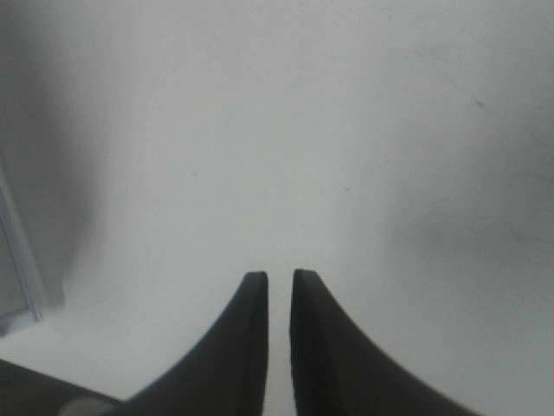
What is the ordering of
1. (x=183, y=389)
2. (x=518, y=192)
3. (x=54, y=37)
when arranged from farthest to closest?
1. (x=54, y=37)
2. (x=518, y=192)
3. (x=183, y=389)

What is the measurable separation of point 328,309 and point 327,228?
0.136m

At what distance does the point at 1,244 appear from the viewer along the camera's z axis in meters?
0.283

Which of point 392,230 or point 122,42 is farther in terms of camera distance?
point 122,42

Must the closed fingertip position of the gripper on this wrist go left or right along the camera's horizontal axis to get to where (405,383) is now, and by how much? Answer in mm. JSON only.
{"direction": "right", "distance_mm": 20}

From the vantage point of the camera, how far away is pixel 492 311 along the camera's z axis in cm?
20.5

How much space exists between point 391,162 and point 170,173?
128 mm

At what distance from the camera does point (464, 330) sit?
210mm

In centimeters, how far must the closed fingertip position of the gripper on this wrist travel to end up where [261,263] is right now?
12.1

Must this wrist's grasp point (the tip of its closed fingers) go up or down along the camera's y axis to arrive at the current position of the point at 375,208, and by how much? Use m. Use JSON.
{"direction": "up", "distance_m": 0.022}

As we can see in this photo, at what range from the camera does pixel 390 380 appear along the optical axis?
0.068 m

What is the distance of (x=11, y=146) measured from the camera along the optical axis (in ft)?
0.971

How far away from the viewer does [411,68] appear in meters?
0.213

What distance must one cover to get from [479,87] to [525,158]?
0.126ft

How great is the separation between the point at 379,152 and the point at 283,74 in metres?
0.067

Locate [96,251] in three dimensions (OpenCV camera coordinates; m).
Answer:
(-0.115, 0.039, 0.278)

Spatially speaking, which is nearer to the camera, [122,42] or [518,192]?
[518,192]

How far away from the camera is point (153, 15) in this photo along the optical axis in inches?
10.13

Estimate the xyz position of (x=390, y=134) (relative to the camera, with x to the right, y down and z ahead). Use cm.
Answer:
(5.7, -2.8, 21.7)

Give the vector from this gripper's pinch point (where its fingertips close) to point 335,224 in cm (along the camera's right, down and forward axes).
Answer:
(3.1, -1.4, 10.7)

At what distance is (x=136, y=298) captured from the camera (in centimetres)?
26.9

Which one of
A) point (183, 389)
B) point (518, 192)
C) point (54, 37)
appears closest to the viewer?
point (183, 389)

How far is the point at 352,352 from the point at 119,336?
0.770 ft

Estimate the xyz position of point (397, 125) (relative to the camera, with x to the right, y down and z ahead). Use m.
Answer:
(0.060, -0.033, 0.216)

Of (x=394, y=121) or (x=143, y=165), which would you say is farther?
(x=143, y=165)

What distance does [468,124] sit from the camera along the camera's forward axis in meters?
0.206

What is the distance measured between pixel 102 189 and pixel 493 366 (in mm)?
238
